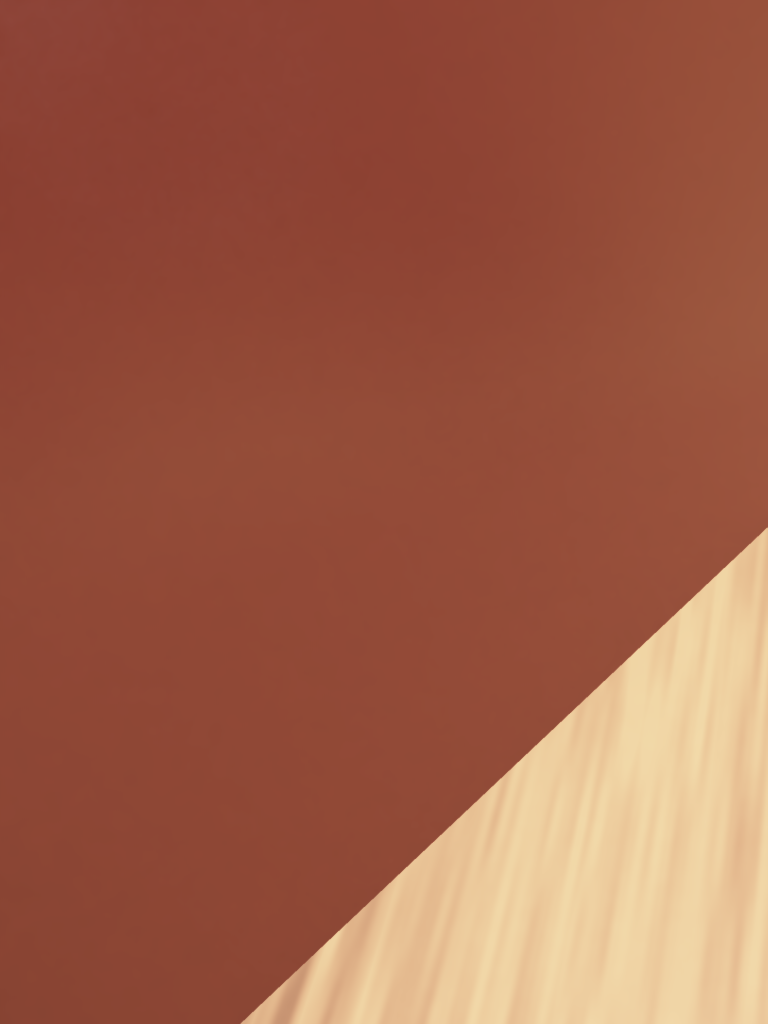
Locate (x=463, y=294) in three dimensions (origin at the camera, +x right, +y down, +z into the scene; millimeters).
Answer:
(13, -36, 264)

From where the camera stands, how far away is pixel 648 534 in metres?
0.353

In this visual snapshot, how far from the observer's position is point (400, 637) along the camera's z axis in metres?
0.289

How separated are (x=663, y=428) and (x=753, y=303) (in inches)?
1.46

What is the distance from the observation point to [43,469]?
0.678 feet

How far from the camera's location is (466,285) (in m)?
0.264

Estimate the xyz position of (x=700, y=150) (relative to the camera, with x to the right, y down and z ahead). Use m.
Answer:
(0.061, -0.070, 0.307)

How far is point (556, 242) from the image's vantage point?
280 mm

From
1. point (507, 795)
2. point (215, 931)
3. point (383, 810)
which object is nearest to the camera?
point (215, 931)

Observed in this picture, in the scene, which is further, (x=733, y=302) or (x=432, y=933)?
(x=733, y=302)

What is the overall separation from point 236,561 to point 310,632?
28 mm

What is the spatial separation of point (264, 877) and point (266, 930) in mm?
13

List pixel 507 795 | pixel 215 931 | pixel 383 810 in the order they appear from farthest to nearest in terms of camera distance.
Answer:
pixel 507 795 → pixel 383 810 → pixel 215 931

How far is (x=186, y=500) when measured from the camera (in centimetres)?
23.0

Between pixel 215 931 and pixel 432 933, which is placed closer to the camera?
pixel 215 931

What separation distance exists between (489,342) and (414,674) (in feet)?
0.213

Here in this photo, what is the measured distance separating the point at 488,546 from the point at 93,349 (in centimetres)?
11.5

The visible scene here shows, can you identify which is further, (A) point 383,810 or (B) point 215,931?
(A) point 383,810

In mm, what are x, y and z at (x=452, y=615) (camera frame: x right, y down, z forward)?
(13, 20, 300)

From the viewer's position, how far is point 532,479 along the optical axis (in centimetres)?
30.4

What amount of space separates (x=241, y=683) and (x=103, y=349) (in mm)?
71

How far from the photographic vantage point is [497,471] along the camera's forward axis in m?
0.294

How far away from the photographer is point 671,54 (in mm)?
286
